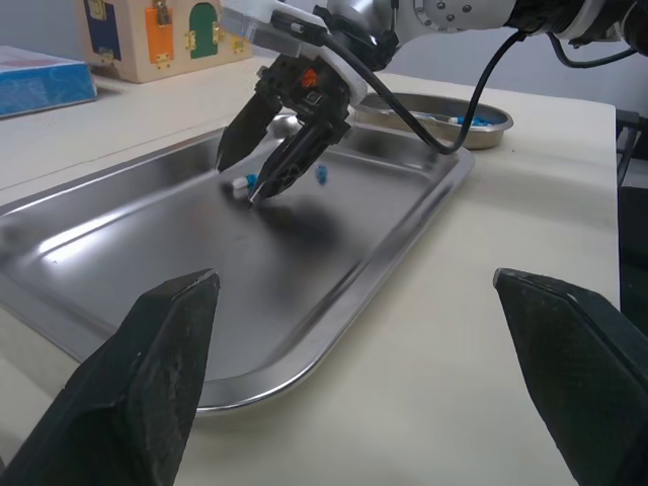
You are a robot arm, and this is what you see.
> What distance is point (x=208, y=112) from the camera at? Roughly is fine.
47 cm.
> between point (x=130, y=233) and point (x=559, y=166) which is further from camera
Point (x=559, y=166).
> What's farther from the viewpoint: point (x=207, y=117) or point (x=258, y=93)?
Point (x=207, y=117).
> Range to point (x=532, y=375)? Roughly is fine.
8 cm.
> Say the depth of point (x=174, y=324). Roughly is fine.
7 cm.
